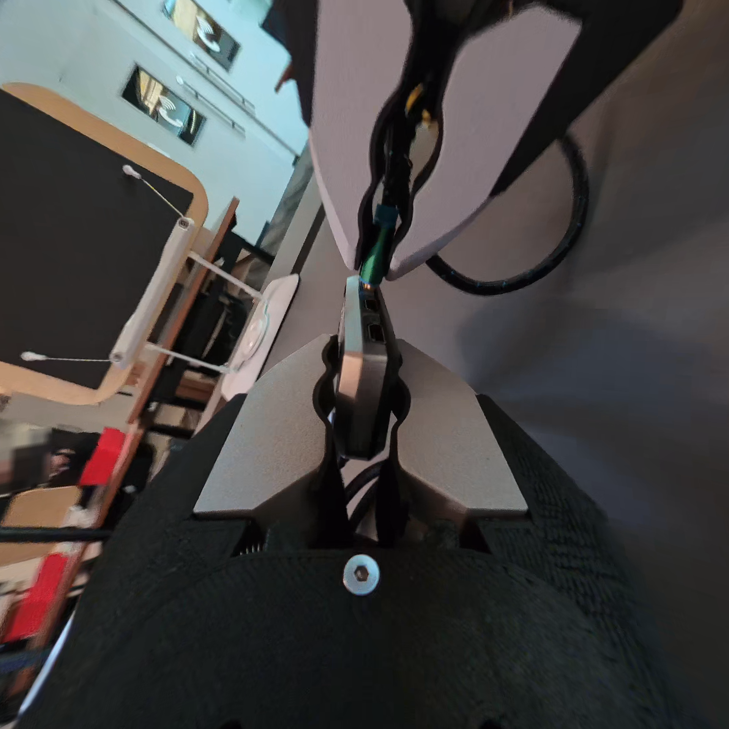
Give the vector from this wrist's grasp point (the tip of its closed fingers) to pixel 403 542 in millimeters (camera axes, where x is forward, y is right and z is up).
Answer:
(21, 22, -105)

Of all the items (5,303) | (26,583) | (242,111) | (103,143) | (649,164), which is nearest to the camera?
(649,164)

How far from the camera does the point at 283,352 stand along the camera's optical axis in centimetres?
40.0

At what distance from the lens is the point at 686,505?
3.91 inches

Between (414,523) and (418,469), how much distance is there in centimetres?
10.7

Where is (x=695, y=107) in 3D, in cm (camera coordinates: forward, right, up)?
(13.9, 15.1, 11.7)

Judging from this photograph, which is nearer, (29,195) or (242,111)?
(29,195)

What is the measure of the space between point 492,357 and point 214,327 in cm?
190.2

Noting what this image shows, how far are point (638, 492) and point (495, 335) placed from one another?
0.093 meters

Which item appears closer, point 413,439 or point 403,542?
point 413,439

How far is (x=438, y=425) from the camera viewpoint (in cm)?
8.3

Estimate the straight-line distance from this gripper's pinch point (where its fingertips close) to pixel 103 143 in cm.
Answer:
47.4

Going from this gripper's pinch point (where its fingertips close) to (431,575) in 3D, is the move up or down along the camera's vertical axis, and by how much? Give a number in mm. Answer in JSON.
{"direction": "down", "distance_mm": 44}

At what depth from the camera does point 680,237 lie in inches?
4.96

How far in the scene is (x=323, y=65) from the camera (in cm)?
8.8

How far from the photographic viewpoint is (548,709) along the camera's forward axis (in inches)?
1.46

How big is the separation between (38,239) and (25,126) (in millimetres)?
127

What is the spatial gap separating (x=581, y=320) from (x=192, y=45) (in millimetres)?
5670

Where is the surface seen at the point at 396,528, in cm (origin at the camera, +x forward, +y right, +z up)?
(17.0, 1.8, -9.1)

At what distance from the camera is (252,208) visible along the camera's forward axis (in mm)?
4363

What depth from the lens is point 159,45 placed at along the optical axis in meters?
3.533

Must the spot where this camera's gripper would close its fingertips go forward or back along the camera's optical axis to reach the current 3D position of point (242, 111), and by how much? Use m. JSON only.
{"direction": "forward", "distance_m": 3.961}

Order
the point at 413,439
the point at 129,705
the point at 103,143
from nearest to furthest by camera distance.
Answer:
the point at 129,705
the point at 413,439
the point at 103,143

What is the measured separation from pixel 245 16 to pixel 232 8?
0.516 ft

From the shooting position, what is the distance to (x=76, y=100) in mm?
3241

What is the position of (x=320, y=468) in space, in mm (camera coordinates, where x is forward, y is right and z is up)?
(71, -10, -24)

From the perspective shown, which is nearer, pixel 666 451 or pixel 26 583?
pixel 666 451
